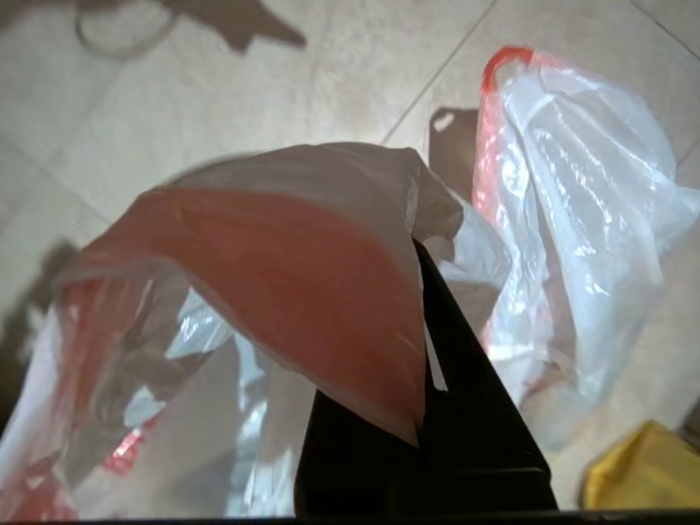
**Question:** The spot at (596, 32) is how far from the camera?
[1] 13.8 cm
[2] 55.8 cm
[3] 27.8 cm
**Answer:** 2

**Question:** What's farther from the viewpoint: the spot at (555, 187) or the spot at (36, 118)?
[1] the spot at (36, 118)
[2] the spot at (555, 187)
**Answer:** 1

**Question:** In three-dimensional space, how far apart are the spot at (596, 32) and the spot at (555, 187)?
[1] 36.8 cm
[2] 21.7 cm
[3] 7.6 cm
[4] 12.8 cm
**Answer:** 1

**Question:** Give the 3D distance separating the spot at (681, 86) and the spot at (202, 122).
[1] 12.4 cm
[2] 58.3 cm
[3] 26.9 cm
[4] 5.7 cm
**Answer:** 2

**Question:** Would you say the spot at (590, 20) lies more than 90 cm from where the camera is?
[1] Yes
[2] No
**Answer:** 2

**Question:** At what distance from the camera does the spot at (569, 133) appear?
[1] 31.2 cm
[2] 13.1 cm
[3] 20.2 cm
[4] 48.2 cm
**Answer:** 1

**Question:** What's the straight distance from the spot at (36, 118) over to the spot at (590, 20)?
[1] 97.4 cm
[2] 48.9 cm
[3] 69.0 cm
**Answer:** 3

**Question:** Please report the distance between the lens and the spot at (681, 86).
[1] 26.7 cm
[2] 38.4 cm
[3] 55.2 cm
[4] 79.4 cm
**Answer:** 3

